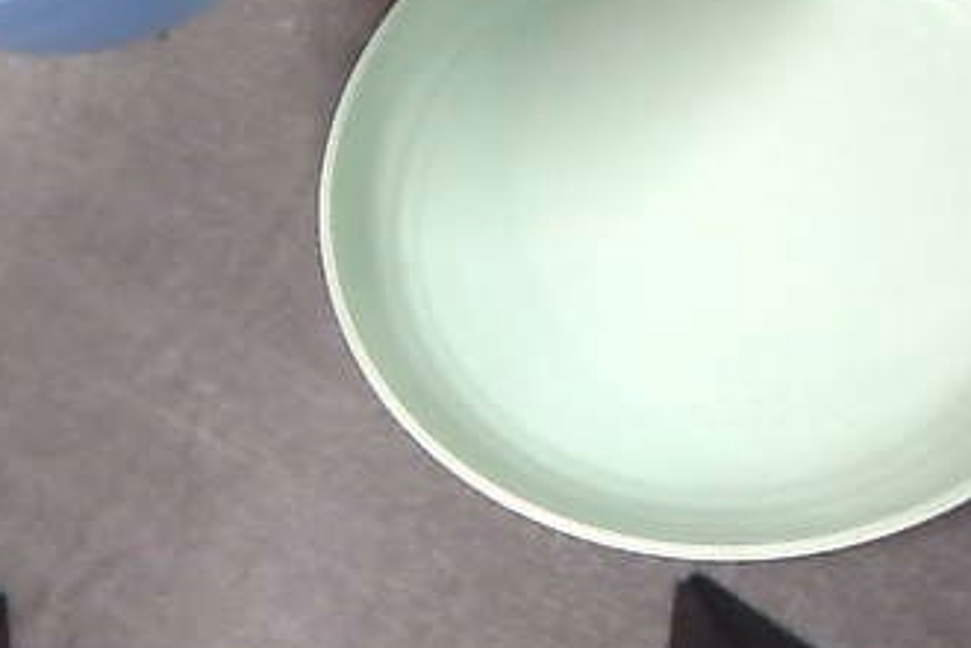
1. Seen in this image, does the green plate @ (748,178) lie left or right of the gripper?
right
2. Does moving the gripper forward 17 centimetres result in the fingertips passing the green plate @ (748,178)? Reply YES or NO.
NO.
